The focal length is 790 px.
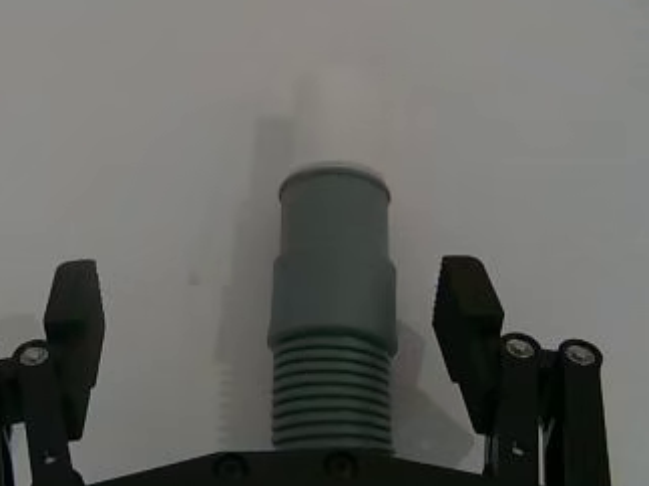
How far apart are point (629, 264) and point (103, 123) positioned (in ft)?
0.46

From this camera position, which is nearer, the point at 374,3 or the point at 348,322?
the point at 348,322

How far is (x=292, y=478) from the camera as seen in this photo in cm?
11.0

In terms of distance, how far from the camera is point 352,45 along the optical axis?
225mm

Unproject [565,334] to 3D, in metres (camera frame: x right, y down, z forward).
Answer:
(0.053, 0.020, 0.182)

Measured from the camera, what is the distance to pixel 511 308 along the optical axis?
0.608 feet

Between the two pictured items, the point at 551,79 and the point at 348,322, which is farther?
the point at 551,79

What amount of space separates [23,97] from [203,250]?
0.08 meters

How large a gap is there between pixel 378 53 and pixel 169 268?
0.277 feet

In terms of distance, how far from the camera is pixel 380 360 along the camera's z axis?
0.16m

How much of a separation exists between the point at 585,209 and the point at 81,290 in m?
0.12

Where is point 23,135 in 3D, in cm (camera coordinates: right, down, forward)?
(-8.6, -3.0, 21.6)

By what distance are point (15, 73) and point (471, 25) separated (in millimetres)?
134

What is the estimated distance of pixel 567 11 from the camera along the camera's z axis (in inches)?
8.91

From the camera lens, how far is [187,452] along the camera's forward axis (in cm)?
17.6

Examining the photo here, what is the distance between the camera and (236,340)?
0.620ft

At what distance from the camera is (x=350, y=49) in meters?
0.22

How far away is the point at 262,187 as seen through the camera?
8.11 inches

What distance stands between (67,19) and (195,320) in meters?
0.11

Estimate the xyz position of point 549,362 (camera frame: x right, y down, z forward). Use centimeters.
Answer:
(4.0, 2.1, 14.9)

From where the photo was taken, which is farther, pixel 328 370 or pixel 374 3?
pixel 374 3
